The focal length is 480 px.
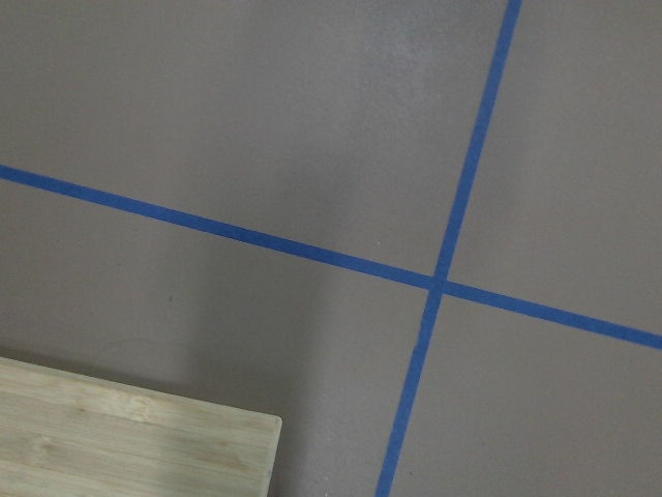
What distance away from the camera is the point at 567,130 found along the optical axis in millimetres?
356

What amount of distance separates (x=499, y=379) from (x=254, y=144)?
25.0cm

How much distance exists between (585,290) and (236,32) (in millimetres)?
324

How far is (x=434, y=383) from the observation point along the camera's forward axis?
1.147 feet

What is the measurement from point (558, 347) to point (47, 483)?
0.376 m

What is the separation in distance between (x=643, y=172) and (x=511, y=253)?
0.381ft

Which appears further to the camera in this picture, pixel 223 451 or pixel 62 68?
pixel 62 68

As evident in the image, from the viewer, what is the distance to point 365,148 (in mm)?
357

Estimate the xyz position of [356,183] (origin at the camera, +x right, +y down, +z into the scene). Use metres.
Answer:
(0.019, -0.047, 0.356)

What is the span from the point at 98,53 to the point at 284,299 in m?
0.234

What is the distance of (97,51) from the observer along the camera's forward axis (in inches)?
14.23

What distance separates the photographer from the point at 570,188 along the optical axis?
0.354 meters

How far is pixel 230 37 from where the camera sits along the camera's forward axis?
36.1 cm

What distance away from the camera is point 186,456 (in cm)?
33.0

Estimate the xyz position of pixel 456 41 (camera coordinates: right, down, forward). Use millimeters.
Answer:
(94, -154, 359)

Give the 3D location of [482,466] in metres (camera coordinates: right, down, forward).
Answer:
(0.110, 0.160, 0.347)

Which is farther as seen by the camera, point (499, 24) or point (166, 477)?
point (499, 24)

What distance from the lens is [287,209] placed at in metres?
0.356

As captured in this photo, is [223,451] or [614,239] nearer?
[223,451]

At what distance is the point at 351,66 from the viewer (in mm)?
359

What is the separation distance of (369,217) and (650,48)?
0.812 ft
